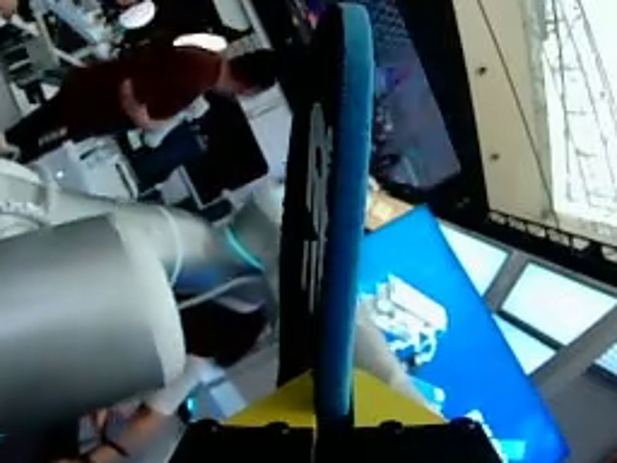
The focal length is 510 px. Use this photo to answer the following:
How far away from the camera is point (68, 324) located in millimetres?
208

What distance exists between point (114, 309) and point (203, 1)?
7.609m

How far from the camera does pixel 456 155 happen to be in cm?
702.0

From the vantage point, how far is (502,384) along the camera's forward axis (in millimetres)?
1550

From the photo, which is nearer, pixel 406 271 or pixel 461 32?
pixel 406 271

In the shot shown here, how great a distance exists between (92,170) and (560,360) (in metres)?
2.006

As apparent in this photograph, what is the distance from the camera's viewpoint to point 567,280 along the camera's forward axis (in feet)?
10.980

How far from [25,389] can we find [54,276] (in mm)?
55

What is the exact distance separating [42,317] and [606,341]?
6.995ft

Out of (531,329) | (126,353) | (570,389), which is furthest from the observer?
(531,329)

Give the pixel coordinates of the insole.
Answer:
[336,186]

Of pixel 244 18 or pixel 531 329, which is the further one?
pixel 244 18

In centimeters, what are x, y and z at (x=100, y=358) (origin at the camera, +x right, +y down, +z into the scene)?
(-9.5, 5.9, 21.6)

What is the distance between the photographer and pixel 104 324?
21.5cm

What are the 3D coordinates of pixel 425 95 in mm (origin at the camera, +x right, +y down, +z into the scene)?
(1641, -1904, 6861)

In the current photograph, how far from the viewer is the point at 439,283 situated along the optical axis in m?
1.638

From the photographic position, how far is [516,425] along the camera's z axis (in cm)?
150.8

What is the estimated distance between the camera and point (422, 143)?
7015 mm
